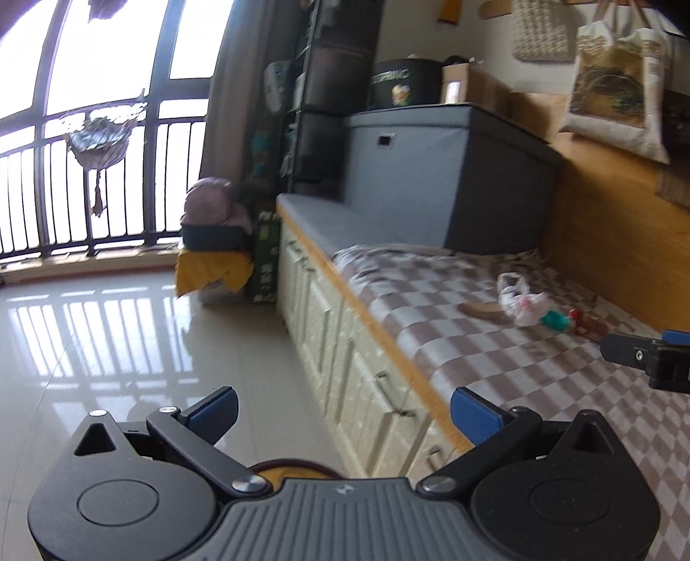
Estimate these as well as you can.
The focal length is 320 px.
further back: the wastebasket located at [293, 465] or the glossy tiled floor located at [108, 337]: The glossy tiled floor
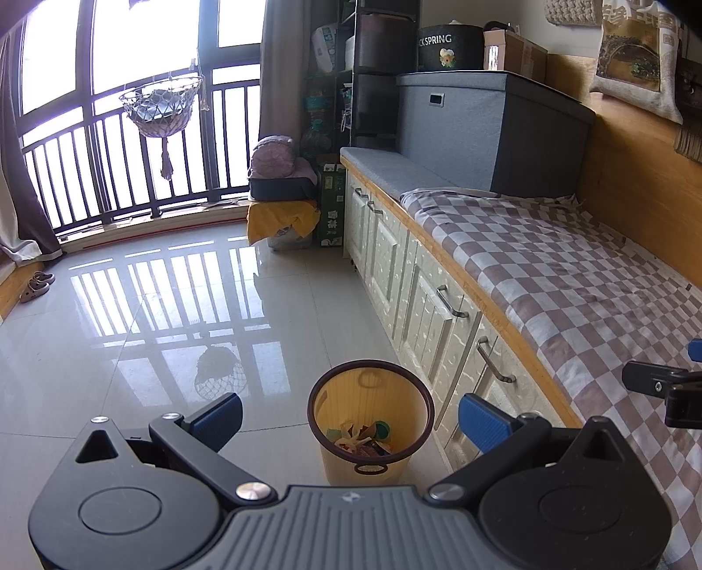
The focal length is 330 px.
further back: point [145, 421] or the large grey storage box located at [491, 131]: Point [145, 421]
